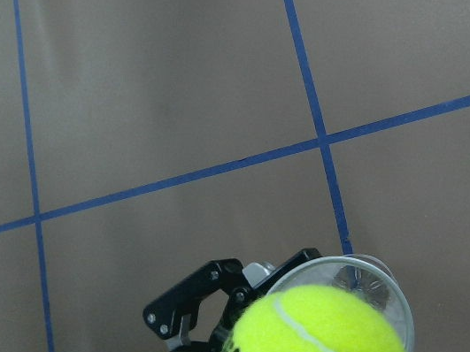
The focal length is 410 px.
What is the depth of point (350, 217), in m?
0.414
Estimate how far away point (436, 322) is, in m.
0.380
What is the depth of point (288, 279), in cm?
27.9
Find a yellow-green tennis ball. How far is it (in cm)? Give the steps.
Pixel: (308, 331)
Opposite edges: (232, 332), (395, 332)
Size in pixels = 395 − 232 = 163 px
Actual size ≈ 6.7 cm
Distance from the camera = focal length × actual size ÷ size in pixels = 410 × 6.7 ÷ 163 = 16.9 cm
